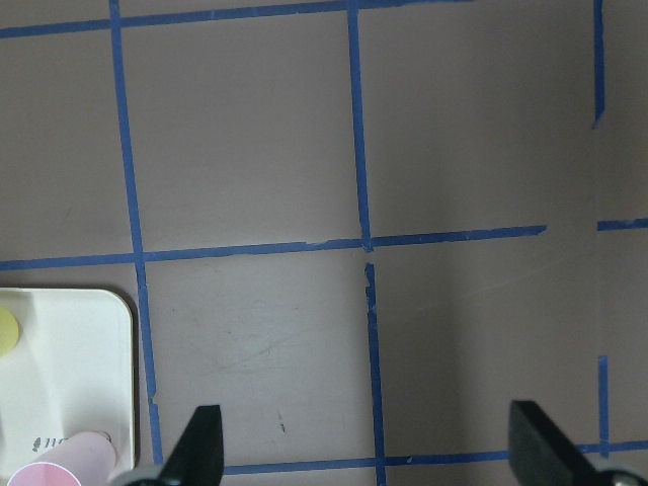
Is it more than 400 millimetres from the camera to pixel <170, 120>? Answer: yes
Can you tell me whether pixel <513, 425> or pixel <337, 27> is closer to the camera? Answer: pixel <513, 425>
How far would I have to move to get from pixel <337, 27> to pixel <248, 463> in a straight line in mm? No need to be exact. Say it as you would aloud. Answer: four hundred sixty-nine millimetres
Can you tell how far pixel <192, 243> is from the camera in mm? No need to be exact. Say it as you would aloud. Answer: four hundred ninety-three millimetres
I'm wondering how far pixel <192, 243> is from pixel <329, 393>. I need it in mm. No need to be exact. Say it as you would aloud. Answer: two hundred sixteen millimetres
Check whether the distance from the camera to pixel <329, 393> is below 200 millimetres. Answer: no
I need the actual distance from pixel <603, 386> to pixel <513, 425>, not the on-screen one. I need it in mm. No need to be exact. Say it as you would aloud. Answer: four hundred forty-one millimetres
